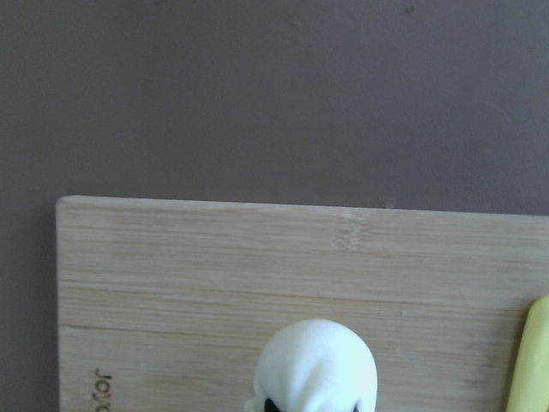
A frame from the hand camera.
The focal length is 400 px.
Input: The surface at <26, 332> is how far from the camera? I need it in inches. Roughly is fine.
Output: 9
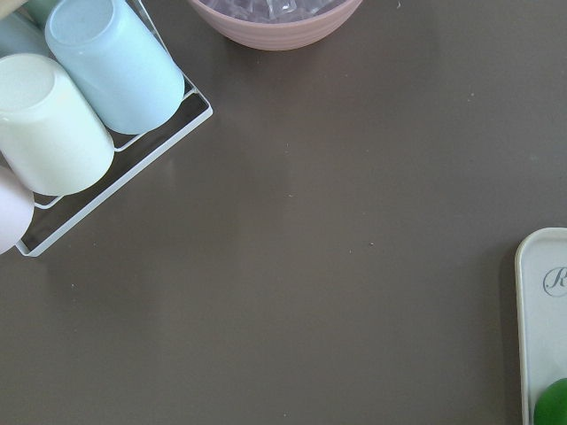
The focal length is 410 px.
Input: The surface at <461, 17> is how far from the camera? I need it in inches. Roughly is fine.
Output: 17
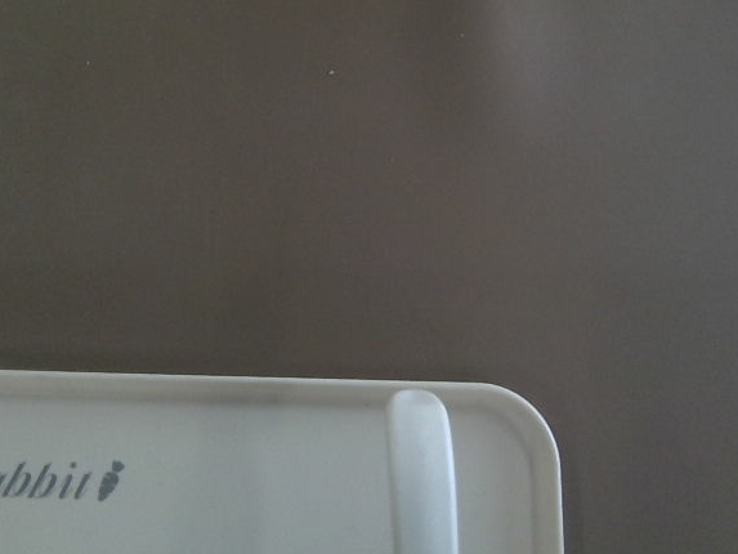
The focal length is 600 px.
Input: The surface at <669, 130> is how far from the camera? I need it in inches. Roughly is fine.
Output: 12
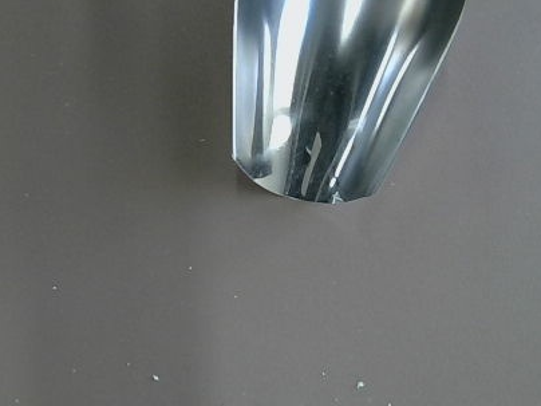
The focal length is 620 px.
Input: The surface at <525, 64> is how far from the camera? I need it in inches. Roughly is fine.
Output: 12
